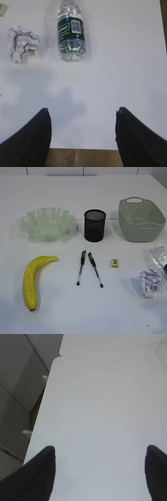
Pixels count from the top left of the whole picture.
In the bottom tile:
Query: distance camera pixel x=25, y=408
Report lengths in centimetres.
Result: From the viewpoint of this photo, pixel x=25, y=408 is 146.1 cm away.
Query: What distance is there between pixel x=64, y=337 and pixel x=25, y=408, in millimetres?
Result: The distance of pixel x=64, y=337 from pixel x=25, y=408 is about 816 mm.
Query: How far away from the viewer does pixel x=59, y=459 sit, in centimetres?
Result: Measured from the camera, pixel x=59, y=459 is 49.0 cm away.
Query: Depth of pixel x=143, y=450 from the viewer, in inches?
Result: Measured from the camera, pixel x=143, y=450 is 17.2 in away.
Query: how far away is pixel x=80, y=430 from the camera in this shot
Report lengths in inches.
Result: The z-distance from the camera to pixel x=80, y=430 is 20.4 in.
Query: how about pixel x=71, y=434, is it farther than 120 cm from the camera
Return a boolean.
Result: False
